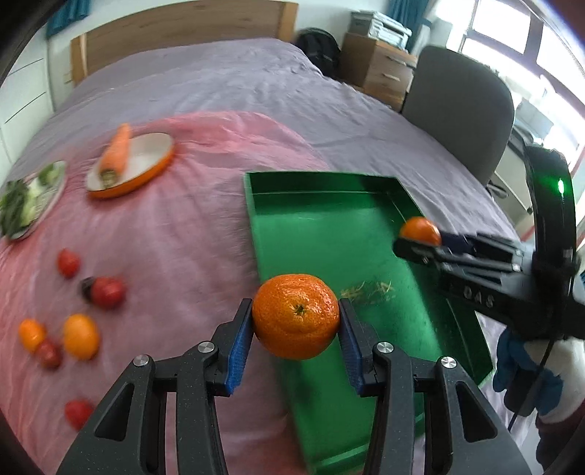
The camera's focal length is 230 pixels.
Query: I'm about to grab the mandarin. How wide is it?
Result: 4.1 cm
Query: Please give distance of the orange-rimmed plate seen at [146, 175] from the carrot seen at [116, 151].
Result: 8.3 cm
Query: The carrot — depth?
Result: 24.3 cm
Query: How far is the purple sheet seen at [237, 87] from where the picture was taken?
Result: 54.8 cm
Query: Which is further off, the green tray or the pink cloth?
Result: The green tray
